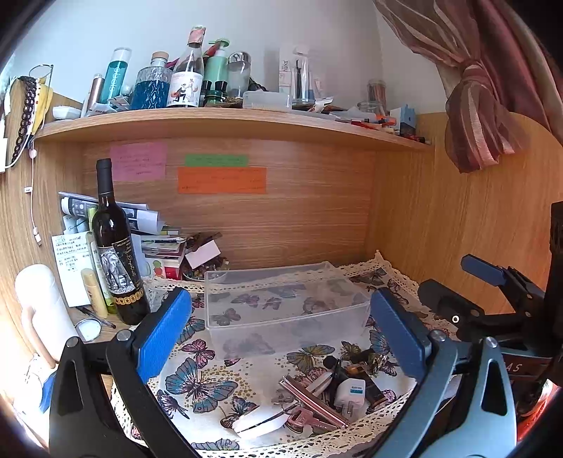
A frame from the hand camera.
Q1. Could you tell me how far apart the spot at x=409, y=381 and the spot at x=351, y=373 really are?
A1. 93 mm.

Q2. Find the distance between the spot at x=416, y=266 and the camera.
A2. 438 mm.

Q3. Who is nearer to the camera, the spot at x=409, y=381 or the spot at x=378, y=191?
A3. The spot at x=409, y=381.

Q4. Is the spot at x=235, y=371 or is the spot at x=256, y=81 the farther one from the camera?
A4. The spot at x=256, y=81.

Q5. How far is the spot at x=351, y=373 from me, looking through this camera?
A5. 243 mm.

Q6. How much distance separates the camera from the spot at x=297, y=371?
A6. 258 mm.

